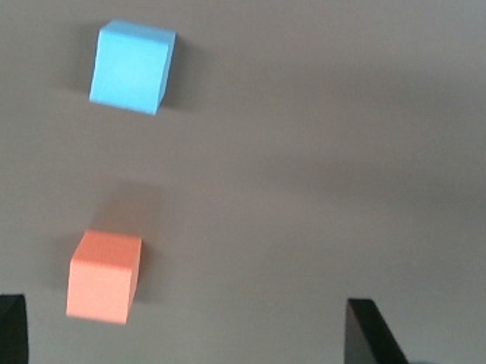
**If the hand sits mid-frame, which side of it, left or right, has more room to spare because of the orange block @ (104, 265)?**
Right.

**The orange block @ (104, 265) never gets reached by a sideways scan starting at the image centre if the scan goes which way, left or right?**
Right.

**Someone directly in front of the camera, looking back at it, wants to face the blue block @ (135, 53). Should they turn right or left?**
Right.

